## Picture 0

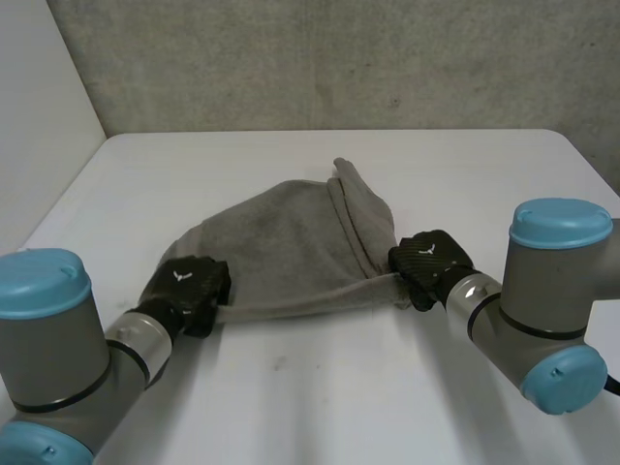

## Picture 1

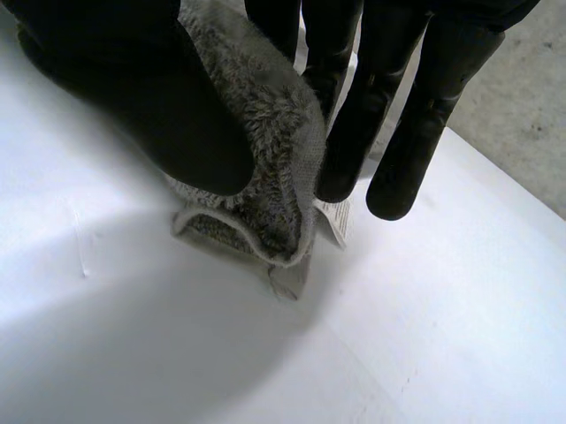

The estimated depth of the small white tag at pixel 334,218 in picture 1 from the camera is 8.4 inches.
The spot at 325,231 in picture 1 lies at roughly 7.8 inches from the camera.
